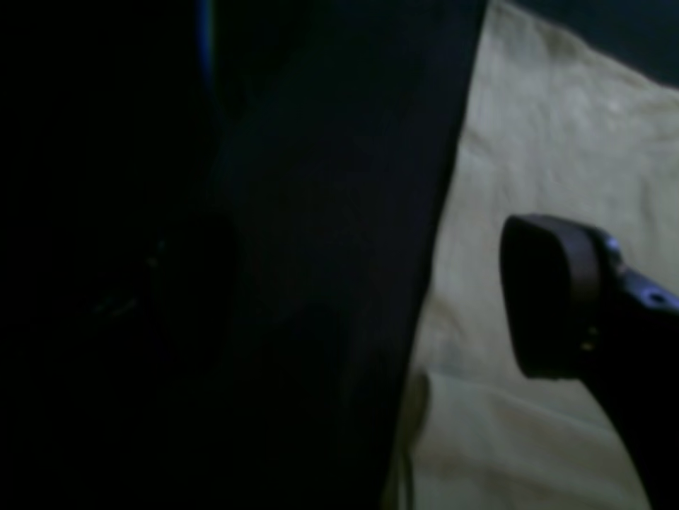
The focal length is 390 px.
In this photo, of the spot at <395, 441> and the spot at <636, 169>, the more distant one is the spot at <636, 169>.
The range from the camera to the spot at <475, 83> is 23.8 cm.
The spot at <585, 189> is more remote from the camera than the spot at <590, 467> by 4.1 cm.
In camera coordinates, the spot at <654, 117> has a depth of 24.9 cm.
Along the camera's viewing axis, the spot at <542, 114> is 23.8 cm out.
